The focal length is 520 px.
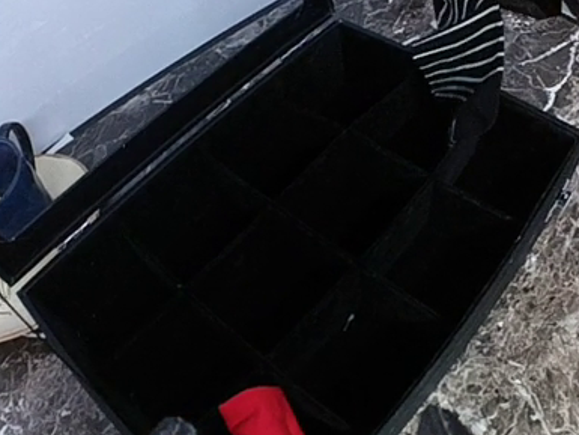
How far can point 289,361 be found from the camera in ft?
1.01

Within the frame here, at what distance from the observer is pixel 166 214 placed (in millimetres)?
382

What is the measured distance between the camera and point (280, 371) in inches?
11.81

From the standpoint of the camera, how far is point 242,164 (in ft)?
1.35

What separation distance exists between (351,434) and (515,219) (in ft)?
0.57

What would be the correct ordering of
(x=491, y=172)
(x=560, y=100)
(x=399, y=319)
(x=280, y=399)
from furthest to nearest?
(x=560, y=100) > (x=491, y=172) > (x=399, y=319) > (x=280, y=399)

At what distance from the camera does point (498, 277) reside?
0.29m

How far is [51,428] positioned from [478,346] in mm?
319

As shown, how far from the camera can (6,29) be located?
0.41 meters

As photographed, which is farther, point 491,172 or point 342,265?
point 491,172

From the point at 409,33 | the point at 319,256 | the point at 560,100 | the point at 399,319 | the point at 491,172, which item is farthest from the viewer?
the point at 409,33

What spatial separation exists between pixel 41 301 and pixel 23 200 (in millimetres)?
86

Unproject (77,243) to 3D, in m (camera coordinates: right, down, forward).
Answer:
(-0.149, 0.020, 0.343)

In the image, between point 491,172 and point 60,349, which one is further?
point 491,172

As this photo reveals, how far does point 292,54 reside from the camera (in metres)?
0.42

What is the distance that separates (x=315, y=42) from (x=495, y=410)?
12.71 inches

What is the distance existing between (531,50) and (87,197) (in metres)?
0.46

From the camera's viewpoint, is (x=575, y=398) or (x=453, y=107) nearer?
(x=575, y=398)

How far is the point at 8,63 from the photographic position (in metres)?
0.43

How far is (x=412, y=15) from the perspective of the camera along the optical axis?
548 millimetres

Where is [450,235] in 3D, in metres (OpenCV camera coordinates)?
(0.118, 0.014, 0.367)

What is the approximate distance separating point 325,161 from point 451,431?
30.5 centimetres

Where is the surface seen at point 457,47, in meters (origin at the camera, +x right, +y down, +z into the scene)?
(0.125, -0.123, 0.352)
